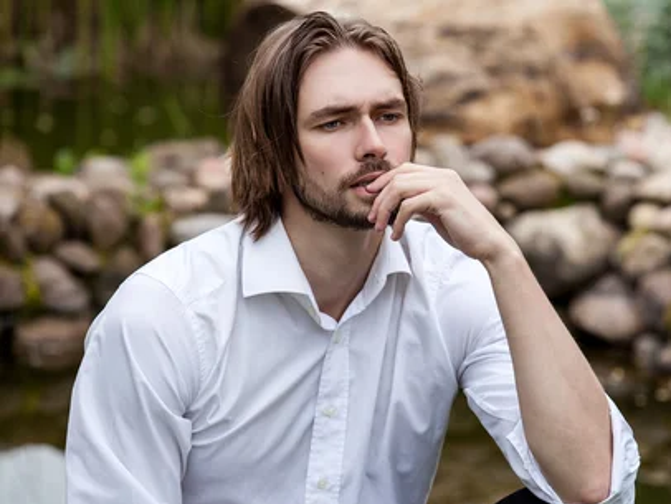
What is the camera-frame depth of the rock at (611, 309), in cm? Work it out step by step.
Edges: (589, 288), (629, 342)
Actual size across the line of sight ≈ 26.9 cm
Size in the image = √((629 − 589)² + (342 − 288)²) = 67 px
Focal length ≈ 1420 px
Distance = focal length × actual size ÷ size in the image = 1420 × 26.9 ÷ 67 = 570.1 cm
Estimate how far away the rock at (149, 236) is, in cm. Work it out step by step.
Edges: (148, 213), (153, 258)
Actual size across the line of sight ≈ 17.7 cm
Size in the image = √((153 − 148)² + (258 − 213)²) = 45 px
Distance = focal length × actual size ÷ size in the image = 1420 × 17.7 ÷ 45 = 558.5 cm
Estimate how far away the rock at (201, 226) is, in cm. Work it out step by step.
Edges: (171, 241), (232, 215)
Actual size across the line of sight ≈ 25.8 cm
Size in the image = √((232 − 171)² + (241 − 215)²) = 66 px
Distance = focal length × actual size ÷ size in the image = 1420 × 25.8 ÷ 66 = 555.1 cm
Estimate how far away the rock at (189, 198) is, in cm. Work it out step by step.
Edges: (163, 201), (210, 196)
Actual size across the line of sight ≈ 18.7 cm
Size in the image = √((210 − 163)² + (201 − 196)²) = 47 px
Distance = focal length × actual size ÷ size in the image = 1420 × 18.7 ÷ 47 = 565.0 cm
